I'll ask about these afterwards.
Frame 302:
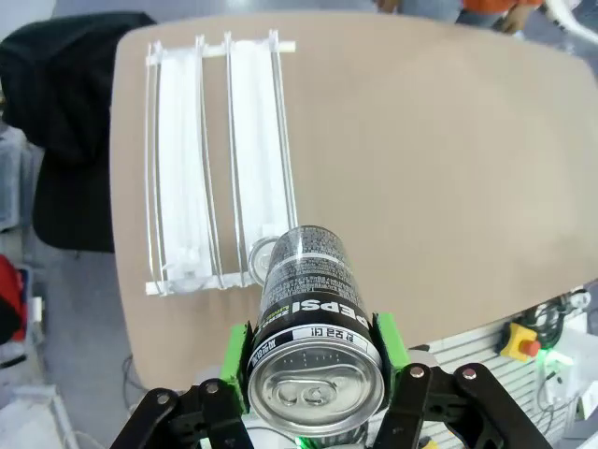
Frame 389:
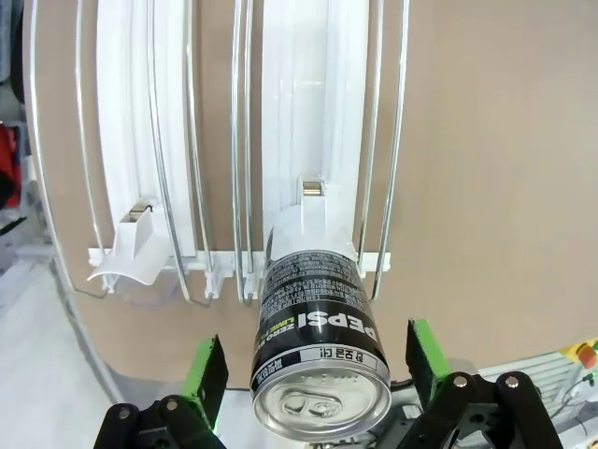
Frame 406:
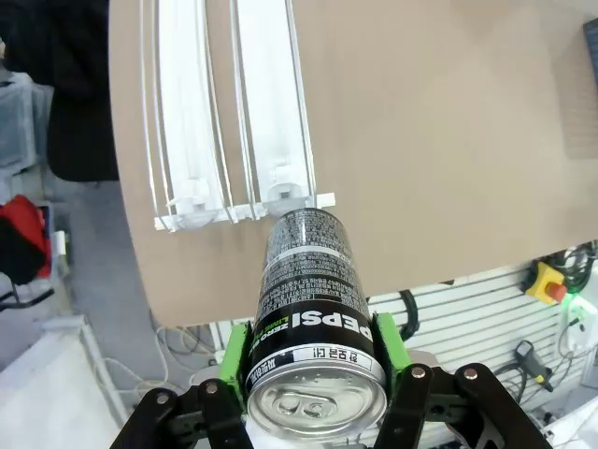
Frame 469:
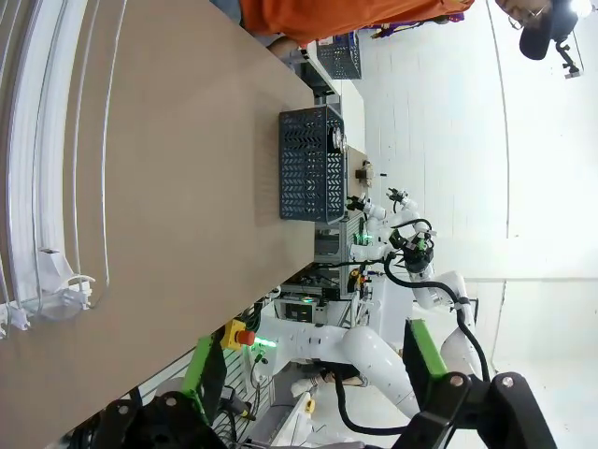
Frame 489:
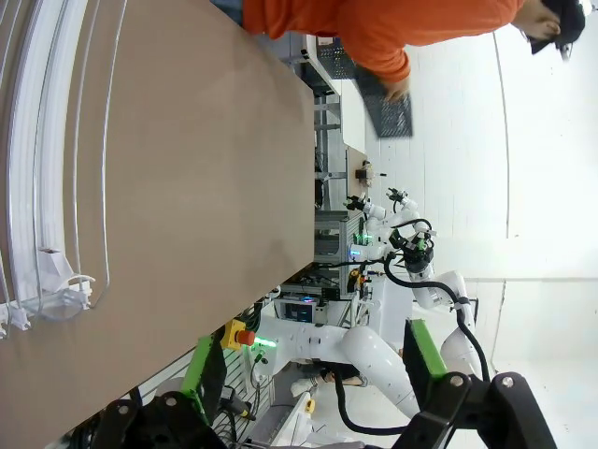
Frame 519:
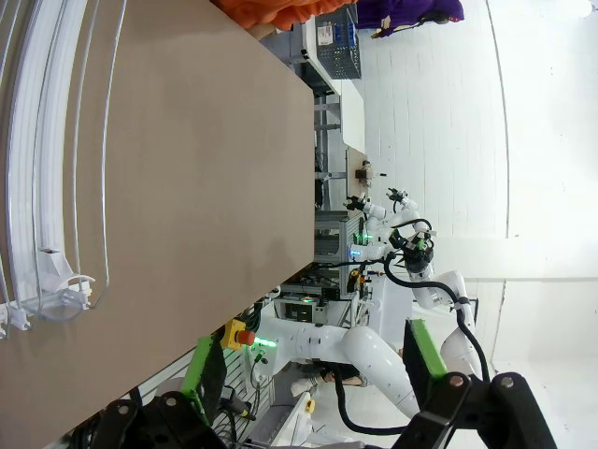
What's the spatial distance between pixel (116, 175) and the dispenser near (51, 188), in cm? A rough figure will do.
approx. 10 cm
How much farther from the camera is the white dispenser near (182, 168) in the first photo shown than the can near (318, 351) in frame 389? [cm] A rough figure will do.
37 cm
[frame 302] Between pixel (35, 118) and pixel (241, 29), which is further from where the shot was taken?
pixel (35, 118)
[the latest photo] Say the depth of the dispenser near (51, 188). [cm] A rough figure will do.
approx. 27 cm
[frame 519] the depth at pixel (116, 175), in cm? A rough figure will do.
approx. 36 cm
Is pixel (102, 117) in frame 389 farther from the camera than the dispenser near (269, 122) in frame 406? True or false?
false
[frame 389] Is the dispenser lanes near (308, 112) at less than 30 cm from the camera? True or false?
true
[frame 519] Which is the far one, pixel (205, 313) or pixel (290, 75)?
pixel (290, 75)
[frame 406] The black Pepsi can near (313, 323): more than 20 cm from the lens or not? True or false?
false
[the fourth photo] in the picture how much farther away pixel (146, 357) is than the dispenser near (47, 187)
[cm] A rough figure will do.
approx. 15 cm
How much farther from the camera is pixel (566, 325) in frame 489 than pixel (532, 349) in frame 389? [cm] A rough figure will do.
313 cm
